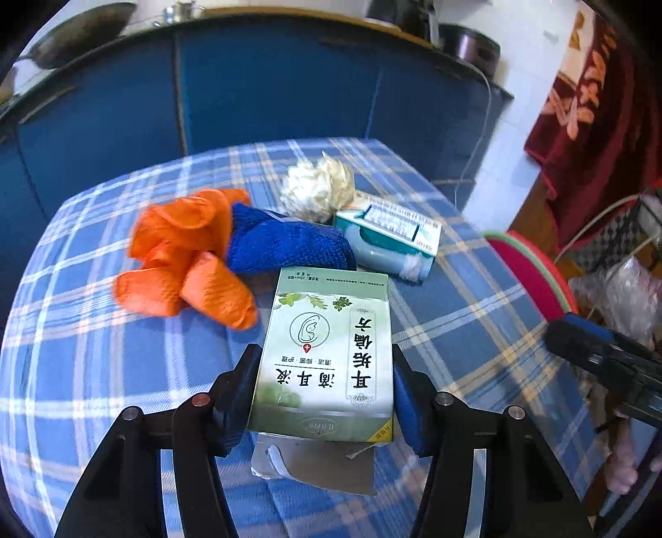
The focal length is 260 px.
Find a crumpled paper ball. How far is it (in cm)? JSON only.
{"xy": [319, 190], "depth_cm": 18.5}
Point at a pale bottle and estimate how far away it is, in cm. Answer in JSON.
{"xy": [385, 256], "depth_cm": 18.2}
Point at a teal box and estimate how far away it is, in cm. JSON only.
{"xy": [393, 227], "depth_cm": 19.9}
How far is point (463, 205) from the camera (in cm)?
117.2
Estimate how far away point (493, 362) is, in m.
0.152
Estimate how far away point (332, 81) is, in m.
0.449
